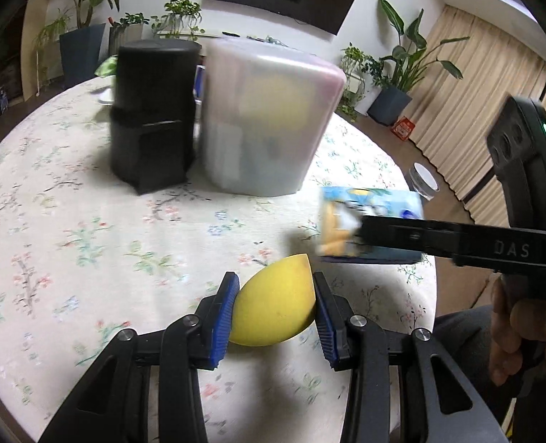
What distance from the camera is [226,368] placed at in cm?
10.4

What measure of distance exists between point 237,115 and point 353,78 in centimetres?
236.2

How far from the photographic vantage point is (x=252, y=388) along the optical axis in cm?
10.1

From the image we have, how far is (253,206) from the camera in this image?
18.8 cm

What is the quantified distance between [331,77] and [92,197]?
0.20 metres

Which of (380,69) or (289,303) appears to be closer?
(289,303)

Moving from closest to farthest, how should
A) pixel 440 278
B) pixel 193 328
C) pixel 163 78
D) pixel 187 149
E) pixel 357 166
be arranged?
pixel 193 328
pixel 163 78
pixel 187 149
pixel 357 166
pixel 440 278

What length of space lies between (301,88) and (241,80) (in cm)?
4.1

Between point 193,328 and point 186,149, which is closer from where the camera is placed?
point 193,328

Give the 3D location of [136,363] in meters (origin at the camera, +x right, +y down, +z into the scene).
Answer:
(-0.048, 0.050, 0.055)

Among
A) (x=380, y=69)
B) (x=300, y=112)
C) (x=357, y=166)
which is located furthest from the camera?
(x=380, y=69)

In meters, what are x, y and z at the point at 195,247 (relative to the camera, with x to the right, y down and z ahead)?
(-0.054, 0.018, 0.147)

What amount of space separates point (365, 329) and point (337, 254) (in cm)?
6.9

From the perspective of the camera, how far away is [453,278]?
1.02m

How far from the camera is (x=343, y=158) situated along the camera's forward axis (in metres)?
0.30

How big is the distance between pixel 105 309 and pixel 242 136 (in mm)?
146

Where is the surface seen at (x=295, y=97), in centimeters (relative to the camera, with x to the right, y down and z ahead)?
(1.5, -8.3, 13.2)

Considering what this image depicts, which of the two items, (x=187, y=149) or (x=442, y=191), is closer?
(x=187, y=149)

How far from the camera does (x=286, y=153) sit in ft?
0.55

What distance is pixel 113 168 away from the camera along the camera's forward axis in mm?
157

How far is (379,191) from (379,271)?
0.09 metres

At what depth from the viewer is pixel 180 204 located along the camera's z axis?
0.16 metres

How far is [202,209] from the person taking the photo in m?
0.17
